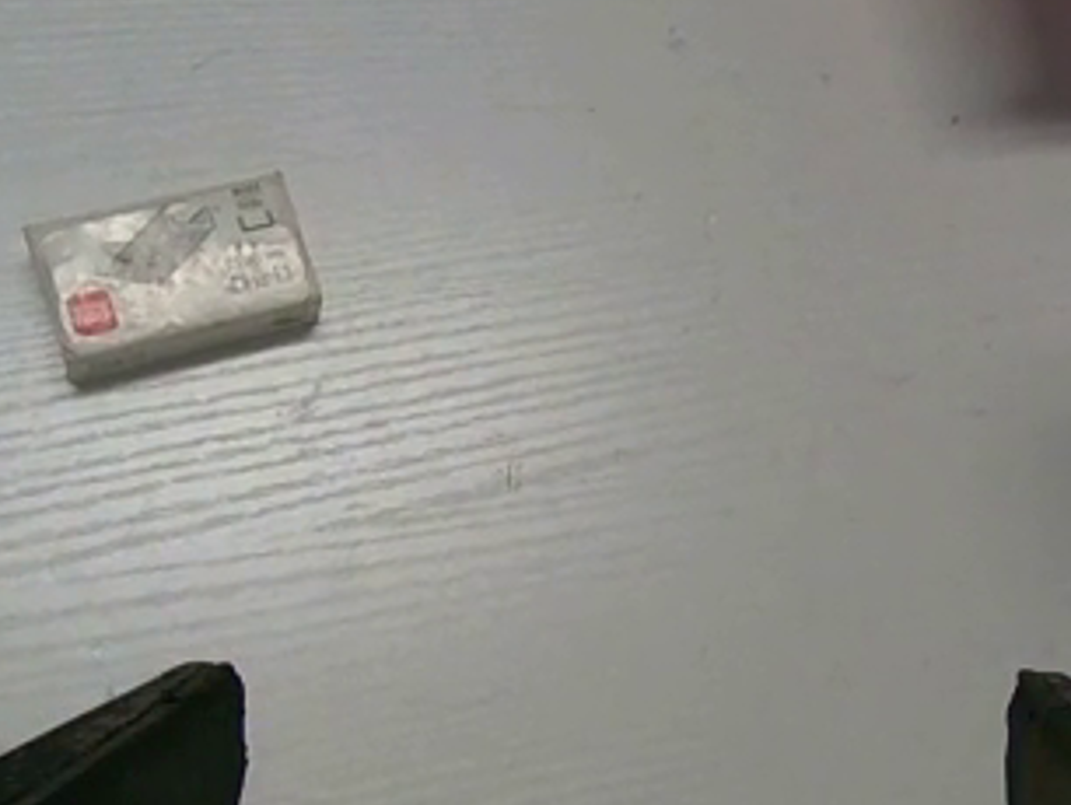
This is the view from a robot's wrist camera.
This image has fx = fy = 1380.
The width of the small whitish block at [173, 274] is 3.4 cm.
From the viewpoint of this photo, the small whitish block at [173, 274] is 28.5 cm away.
Taking its longest dimension, the small whitish block at [173, 274] measures about 5.1 cm.
